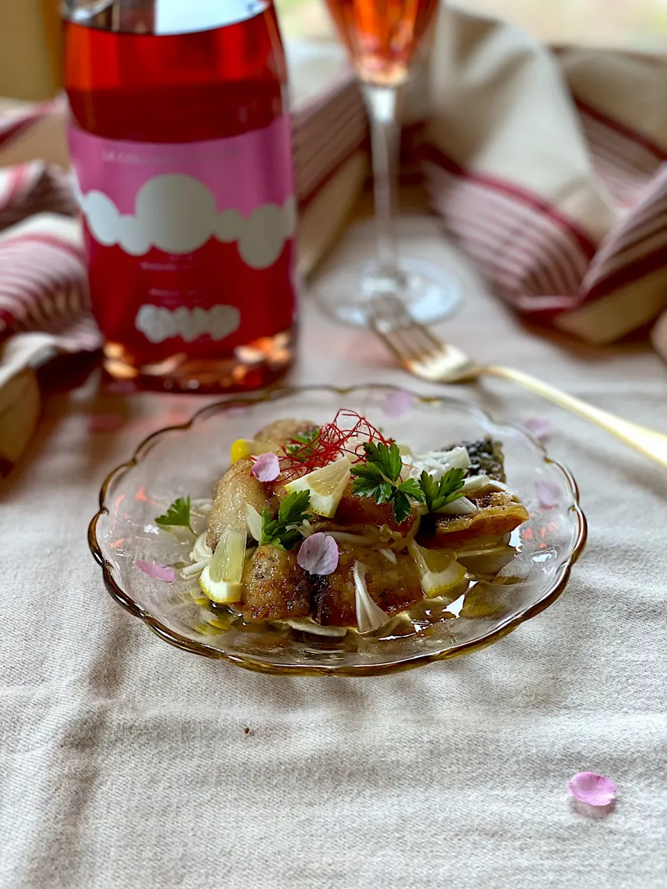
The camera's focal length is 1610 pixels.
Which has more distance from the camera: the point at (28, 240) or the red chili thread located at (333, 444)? The point at (28, 240) is deeper.
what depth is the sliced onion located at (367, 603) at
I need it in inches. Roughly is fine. 21 inches from the camera.
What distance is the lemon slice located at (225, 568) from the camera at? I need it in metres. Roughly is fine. Close to 0.56 metres.
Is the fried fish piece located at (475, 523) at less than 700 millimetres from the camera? yes
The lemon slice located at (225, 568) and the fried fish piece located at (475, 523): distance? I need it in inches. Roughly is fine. Approximately 3 inches.
